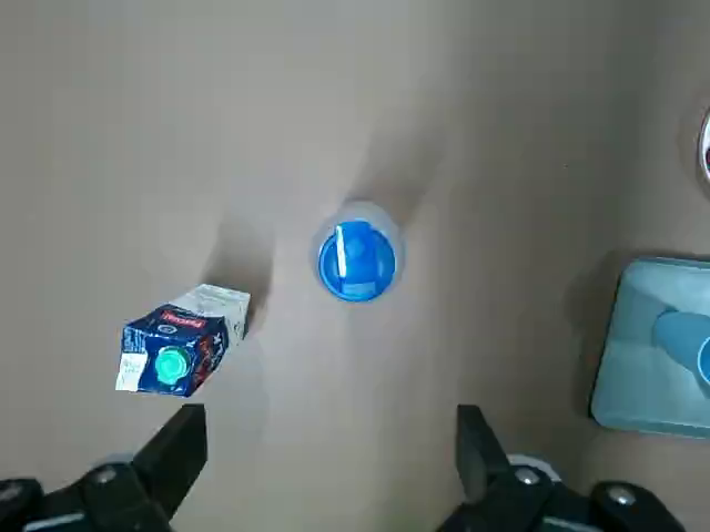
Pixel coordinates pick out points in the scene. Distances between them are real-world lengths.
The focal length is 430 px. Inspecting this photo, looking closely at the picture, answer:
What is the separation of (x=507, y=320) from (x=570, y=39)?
0.37 meters

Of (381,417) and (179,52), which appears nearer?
(179,52)

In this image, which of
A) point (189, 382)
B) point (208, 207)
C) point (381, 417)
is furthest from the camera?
point (381, 417)

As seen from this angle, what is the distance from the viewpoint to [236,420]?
643mm

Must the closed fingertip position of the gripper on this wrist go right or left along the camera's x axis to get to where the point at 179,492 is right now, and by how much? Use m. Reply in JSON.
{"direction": "left", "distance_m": 0.041}

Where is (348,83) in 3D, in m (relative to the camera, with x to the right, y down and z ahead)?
(-0.010, -0.242, 0.550)

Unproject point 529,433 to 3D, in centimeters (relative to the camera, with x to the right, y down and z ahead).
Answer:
(25.6, 24.0, 63.4)

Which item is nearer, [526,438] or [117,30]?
[117,30]

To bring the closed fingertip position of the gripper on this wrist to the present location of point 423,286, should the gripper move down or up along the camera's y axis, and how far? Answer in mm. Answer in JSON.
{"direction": "up", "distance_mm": 31}

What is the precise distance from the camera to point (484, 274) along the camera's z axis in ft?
1.94

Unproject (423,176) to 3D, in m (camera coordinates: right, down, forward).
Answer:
(0.088, -0.126, 0.569)

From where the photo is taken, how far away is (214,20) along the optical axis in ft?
1.77

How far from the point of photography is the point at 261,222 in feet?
1.92

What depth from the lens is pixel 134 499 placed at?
0.277 ft

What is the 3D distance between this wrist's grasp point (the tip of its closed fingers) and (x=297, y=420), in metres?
0.52

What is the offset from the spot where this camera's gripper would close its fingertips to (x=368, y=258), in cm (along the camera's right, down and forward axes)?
(1.8, -6.1, 18.4)

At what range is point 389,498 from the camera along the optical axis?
0.66m

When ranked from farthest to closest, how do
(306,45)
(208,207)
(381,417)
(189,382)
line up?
(381,417) > (208,207) > (306,45) > (189,382)

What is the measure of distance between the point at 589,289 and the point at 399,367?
0.28m

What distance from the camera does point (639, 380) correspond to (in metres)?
0.61

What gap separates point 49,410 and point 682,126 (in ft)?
3.21

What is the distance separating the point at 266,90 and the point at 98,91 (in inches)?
8.78

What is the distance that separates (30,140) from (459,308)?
62.6cm

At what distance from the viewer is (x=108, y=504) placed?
0.08 m

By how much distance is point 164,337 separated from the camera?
16.50 inches

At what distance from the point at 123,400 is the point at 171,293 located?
18.9 cm
